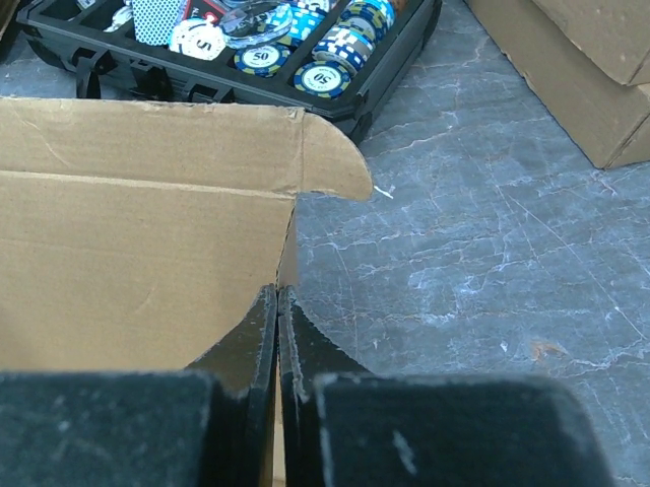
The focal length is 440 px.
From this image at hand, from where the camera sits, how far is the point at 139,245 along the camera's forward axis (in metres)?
0.17

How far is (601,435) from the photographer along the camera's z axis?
0.24 meters

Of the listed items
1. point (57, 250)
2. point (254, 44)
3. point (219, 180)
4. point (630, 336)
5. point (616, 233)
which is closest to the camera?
point (219, 180)

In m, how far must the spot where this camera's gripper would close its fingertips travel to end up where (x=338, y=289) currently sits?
0.14

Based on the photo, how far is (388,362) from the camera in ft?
0.84

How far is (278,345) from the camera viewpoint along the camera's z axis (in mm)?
98

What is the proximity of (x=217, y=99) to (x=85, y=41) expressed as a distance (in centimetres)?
14.1

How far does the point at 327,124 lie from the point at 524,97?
0.983 ft

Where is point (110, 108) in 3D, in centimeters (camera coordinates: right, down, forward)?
(-7.3, -4.6, 14.2)

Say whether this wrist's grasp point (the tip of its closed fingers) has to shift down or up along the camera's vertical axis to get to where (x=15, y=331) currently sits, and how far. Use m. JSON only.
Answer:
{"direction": "down", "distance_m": 0.029}

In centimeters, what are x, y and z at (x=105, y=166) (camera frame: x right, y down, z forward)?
(-8.1, -2.8, 15.4)

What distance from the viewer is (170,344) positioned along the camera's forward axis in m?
0.20

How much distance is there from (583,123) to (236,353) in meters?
0.34

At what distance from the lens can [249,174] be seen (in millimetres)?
147

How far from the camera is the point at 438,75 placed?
15.45 inches

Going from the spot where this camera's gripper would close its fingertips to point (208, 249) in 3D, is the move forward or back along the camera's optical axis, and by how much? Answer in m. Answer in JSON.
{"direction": "forward", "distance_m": 0.019}

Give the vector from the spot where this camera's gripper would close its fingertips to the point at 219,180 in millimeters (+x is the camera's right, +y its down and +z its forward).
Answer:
(-20, -39, 1)

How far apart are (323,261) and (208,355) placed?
0.685ft

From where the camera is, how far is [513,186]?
0.33 meters

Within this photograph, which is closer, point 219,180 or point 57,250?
point 219,180

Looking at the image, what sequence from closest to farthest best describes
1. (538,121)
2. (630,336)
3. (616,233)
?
(630,336) → (616,233) → (538,121)

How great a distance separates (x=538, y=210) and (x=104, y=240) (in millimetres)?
275

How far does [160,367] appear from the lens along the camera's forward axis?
214 millimetres

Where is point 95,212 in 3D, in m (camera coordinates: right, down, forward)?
(-0.091, -0.012, 0.166)

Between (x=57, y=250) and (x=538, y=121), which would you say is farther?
(x=538, y=121)

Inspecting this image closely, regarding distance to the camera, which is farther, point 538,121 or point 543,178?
point 538,121

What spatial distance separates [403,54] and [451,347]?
22.9cm
